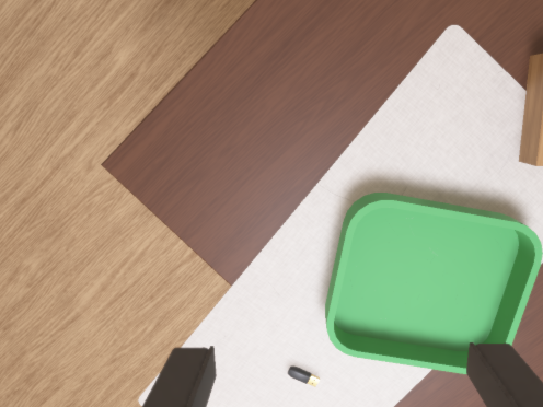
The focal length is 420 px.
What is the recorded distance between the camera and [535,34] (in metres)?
0.39

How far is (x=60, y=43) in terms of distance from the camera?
1.10 metres

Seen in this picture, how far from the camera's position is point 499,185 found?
1.388 feet

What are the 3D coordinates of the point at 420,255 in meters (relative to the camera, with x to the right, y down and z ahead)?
(0.165, 0.058, 0.444)

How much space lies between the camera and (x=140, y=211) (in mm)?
1190

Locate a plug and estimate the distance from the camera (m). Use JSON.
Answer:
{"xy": [303, 375], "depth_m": 0.483}

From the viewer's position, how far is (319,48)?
40.8cm

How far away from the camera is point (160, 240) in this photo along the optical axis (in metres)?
1.21

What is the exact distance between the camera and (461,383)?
48.2 centimetres

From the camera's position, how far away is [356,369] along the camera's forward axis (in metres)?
0.49

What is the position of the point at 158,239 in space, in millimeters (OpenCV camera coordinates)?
(-315, 103, 1205)

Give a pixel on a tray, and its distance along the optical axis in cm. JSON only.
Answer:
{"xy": [427, 280], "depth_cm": 45.0}

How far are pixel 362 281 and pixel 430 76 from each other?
22.6 centimetres
